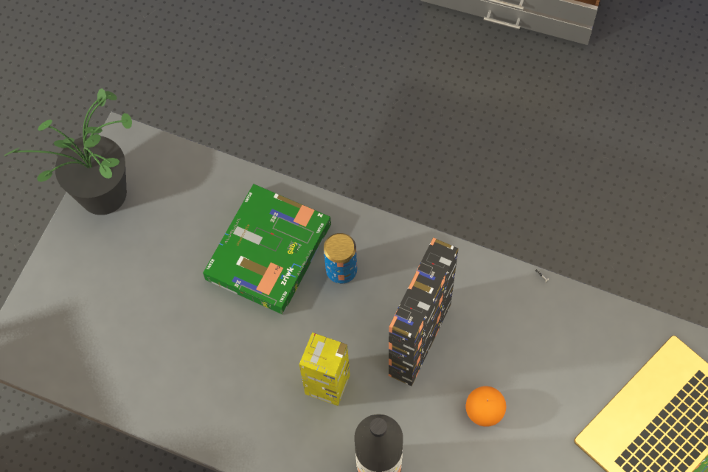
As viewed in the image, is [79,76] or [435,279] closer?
[435,279]

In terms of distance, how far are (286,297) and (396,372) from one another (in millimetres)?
277

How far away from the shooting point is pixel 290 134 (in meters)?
3.53

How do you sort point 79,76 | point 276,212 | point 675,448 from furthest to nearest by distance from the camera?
point 79,76
point 276,212
point 675,448

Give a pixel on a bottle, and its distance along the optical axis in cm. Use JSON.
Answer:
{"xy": [378, 445], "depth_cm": 221.6}

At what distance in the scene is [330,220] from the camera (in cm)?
266.1

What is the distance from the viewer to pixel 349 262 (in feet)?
8.32

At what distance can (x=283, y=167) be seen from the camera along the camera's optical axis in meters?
3.48

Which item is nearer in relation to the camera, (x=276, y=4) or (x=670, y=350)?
(x=670, y=350)

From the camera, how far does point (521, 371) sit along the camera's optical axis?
2548 millimetres

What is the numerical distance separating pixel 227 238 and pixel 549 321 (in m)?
0.69

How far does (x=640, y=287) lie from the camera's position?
10.885 feet

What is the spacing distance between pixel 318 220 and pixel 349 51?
1106 millimetres

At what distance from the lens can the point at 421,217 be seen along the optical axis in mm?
3414

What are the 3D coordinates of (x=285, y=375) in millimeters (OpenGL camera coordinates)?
(-140, -284, -2555)

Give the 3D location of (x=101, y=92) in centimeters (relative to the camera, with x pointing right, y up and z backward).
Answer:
(-49.2, 28.0, -244.6)

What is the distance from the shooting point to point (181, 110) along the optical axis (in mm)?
3565

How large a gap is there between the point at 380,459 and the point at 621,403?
1.825 ft
